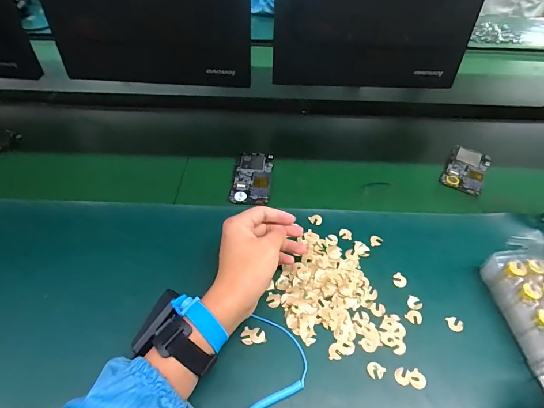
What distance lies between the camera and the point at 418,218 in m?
0.504

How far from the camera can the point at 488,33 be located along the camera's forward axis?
1063 millimetres

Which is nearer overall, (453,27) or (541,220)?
(541,220)

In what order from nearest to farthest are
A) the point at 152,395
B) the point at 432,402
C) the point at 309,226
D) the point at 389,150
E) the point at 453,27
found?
the point at 152,395 < the point at 432,402 < the point at 309,226 < the point at 453,27 < the point at 389,150

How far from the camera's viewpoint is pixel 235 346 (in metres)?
0.391

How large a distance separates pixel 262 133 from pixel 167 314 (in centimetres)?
65.3

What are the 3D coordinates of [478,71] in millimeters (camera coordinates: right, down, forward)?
(532, -341, 869)

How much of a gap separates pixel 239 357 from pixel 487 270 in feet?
1.114

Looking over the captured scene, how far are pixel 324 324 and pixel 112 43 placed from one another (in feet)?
2.250

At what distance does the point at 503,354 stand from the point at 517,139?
0.660m

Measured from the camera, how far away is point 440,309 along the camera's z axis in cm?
42.7

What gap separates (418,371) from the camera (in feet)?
1.236

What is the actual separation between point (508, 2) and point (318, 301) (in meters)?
2.326

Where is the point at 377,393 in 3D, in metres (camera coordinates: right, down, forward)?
(0.114, 0.204, 0.364)

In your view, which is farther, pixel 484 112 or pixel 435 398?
pixel 484 112

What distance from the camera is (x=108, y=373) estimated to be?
0.986 ft

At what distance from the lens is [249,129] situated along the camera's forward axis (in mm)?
922

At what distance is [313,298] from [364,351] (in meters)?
0.083

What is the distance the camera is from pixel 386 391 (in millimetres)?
366

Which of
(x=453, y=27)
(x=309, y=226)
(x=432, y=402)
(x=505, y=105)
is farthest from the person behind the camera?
(x=505, y=105)

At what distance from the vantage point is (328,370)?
0.377 m

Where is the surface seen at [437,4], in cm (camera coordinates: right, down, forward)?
(28.9, -35.0, 59.1)

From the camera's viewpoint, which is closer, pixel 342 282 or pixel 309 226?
pixel 342 282
